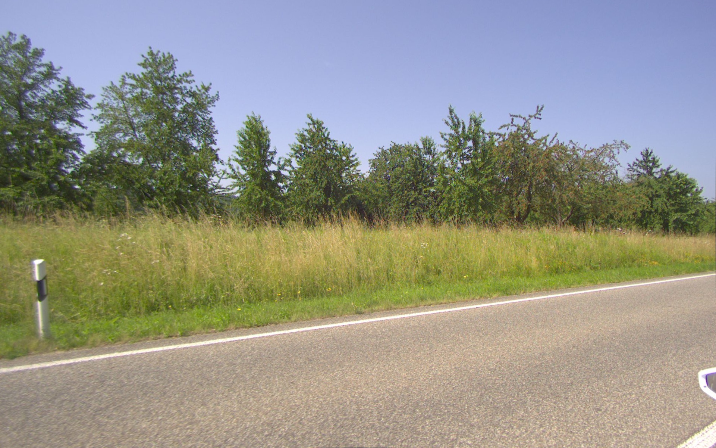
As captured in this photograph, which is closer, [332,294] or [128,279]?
[128,279]

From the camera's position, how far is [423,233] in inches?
474

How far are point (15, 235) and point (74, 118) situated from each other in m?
21.4

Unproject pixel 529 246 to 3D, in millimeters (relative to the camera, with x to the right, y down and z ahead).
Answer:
(6252, 710, 13573)

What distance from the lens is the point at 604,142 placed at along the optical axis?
106ft

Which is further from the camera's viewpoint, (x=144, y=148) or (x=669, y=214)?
(x=669, y=214)

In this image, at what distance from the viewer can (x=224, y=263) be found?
25.3 ft

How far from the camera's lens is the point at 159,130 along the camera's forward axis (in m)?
25.4

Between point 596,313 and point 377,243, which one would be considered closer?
point 596,313

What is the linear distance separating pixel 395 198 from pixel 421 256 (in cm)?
2507

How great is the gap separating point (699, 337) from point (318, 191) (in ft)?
76.3

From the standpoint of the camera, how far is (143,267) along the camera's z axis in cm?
688

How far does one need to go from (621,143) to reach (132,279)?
37265mm

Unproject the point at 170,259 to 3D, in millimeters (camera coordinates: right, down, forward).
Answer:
(-3948, 649, 7618)

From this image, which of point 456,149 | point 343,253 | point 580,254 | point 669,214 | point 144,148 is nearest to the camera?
point 343,253

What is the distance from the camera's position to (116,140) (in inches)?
974

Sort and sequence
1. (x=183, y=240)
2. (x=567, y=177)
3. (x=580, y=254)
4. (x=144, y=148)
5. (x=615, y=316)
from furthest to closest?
(x=567, y=177) → (x=144, y=148) → (x=580, y=254) → (x=183, y=240) → (x=615, y=316)

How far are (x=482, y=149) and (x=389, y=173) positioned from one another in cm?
1468

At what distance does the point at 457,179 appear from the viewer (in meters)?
21.2

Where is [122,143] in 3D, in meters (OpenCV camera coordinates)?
(-16.15, -5.38, 24.86)

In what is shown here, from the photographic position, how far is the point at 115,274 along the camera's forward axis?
261 inches

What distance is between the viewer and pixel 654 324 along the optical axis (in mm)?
5777

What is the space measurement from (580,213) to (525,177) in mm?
17255
